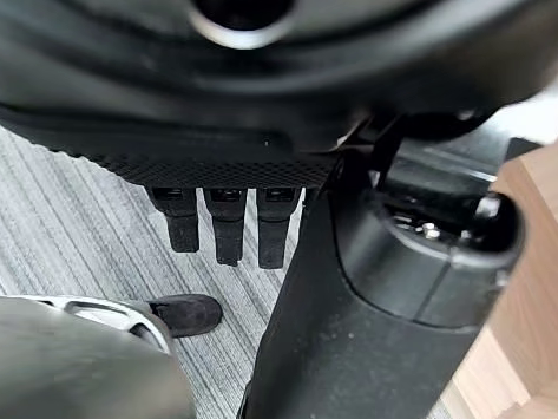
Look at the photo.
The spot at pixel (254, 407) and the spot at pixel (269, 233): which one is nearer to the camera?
The spot at pixel (254, 407)
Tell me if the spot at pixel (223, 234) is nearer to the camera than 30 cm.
Yep
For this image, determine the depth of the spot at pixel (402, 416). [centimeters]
6 cm
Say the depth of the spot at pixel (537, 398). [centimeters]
49 cm
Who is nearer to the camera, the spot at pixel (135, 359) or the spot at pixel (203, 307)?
The spot at pixel (135, 359)
